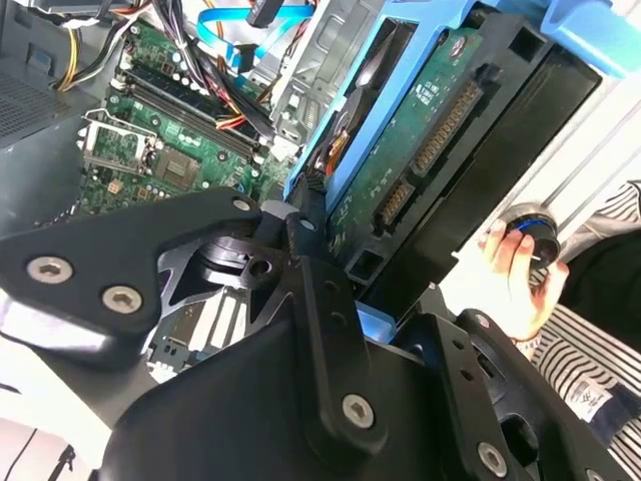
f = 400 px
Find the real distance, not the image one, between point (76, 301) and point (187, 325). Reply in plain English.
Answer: Around 41 centimetres, point to point.
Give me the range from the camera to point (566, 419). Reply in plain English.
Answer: Point (566, 419) sits about 9 centimetres away.
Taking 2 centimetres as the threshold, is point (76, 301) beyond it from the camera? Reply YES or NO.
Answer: YES
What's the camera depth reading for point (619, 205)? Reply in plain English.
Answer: About 67 centimetres.
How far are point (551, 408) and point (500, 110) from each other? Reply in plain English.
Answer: roughly 7 centimetres
